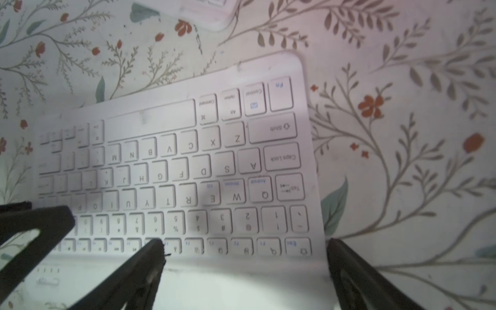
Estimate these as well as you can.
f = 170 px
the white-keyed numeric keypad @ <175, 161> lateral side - left
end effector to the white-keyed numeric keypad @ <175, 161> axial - 0.050 m
